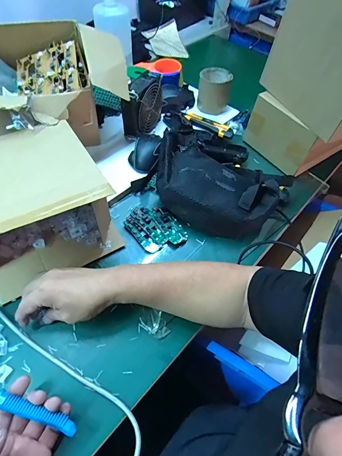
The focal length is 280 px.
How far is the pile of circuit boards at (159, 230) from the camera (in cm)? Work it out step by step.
Edge pixels: (141, 206), (175, 246)
Physical size ≈ 10.1 cm
Size in pixels = sqrt((175 - 141)^2 + (246 - 206)^2) = 52 px
Depth = focal length * physical size / size in pixels = 280 * 10.1 / 52 = 54.4 cm
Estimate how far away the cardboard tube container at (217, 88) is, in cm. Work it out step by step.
Edge pixels: (215, 66), (215, 115)
Physical size ≈ 13.0 cm
Size in pixels = 115 - 66 = 49 px
Depth = focal length * physical size / size in pixels = 280 * 13.0 / 49 = 74.3 cm
